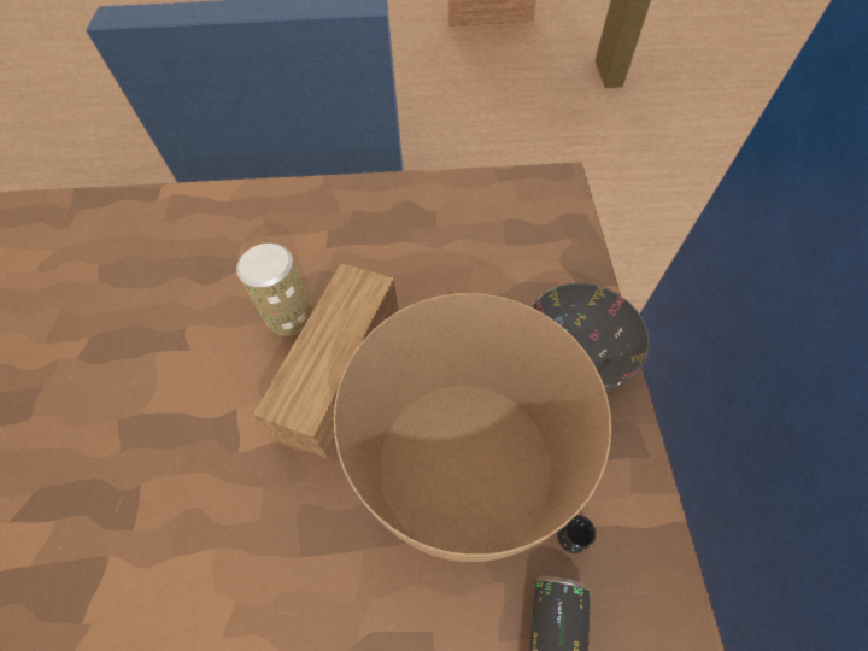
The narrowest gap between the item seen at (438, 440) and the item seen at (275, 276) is 163 mm.
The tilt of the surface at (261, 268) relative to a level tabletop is 0°.
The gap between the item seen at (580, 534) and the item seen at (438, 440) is 17 mm.
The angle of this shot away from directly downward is 31°.
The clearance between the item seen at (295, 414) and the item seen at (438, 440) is 40 mm.
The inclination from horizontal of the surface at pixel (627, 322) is 67°.
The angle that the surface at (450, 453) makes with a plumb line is 90°.
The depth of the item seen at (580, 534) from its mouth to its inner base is 34 mm.
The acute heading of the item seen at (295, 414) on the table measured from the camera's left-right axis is 70°.
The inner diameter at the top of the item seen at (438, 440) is 236 mm.
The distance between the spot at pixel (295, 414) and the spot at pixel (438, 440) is 171 mm.
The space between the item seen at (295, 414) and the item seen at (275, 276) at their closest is 33 mm.
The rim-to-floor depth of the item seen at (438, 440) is 177 mm.
